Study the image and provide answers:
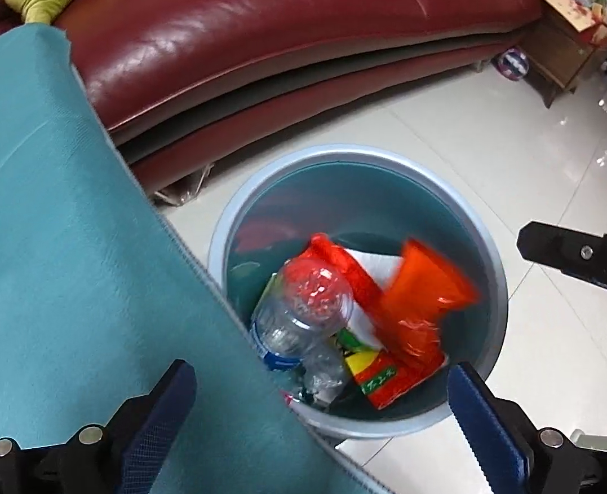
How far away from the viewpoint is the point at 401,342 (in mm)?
278

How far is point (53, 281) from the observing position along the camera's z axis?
0.137 m

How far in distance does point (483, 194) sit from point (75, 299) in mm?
1008

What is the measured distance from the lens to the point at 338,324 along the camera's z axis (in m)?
0.259

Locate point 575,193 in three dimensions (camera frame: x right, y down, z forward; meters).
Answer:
(1.042, -0.231, 1.030)

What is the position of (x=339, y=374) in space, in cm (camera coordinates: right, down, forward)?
(3.2, 11.6, 30.1)

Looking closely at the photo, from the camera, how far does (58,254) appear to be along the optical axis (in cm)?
14.2

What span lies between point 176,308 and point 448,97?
49.45 inches

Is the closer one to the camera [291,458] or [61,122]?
[291,458]

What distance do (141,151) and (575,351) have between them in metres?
1.124

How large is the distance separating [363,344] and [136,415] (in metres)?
0.244

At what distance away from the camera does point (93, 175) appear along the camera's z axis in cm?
16.9

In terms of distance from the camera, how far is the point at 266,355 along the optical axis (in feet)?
0.976

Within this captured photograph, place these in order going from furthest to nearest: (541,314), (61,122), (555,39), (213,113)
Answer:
(555,39) → (541,314) → (213,113) → (61,122)

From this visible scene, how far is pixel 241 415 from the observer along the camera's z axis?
0.132 metres

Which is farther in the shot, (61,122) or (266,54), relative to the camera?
(266,54)

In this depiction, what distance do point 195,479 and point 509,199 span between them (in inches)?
42.44

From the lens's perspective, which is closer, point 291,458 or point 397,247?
point 291,458

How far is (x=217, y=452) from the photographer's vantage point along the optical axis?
11.9 centimetres

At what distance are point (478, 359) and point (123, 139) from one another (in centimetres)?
49.3

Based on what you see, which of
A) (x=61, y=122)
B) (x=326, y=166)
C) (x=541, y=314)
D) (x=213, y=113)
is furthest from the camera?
(x=541, y=314)

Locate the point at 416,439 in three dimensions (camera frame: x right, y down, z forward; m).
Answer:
(0.220, 0.373, 0.577)

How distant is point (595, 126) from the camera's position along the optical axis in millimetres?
1417
